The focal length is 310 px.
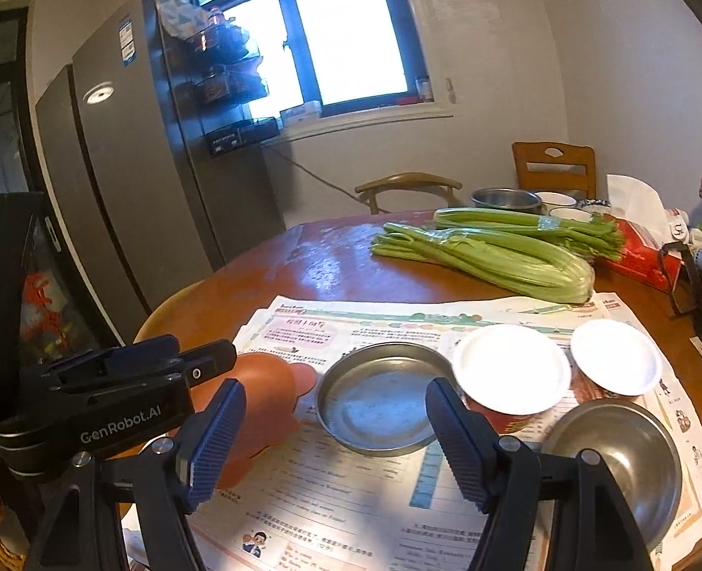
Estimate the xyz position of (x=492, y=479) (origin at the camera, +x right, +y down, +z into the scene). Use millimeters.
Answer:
(38, 50, 61)

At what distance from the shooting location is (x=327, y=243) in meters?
0.685

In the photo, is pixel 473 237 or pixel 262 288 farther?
pixel 262 288

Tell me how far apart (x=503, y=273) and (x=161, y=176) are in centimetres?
99.7

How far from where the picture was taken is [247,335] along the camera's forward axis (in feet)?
1.391

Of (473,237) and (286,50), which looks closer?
(473,237)

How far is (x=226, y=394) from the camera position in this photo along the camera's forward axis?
9.3 centimetres

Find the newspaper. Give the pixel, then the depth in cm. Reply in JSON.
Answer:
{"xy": [391, 516], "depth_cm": 18.1}

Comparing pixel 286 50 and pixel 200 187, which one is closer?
pixel 200 187

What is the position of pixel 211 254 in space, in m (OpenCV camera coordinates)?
(-0.484, -0.113, 0.983)

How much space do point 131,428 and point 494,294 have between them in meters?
0.438

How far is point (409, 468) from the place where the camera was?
216 millimetres

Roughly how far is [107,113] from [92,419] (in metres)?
1.228

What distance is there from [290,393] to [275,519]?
12.2 centimetres

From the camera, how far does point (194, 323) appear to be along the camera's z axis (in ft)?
1.607

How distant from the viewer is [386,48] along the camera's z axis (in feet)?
3.802

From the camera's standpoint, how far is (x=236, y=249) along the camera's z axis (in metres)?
1.136

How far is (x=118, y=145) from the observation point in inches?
30.43
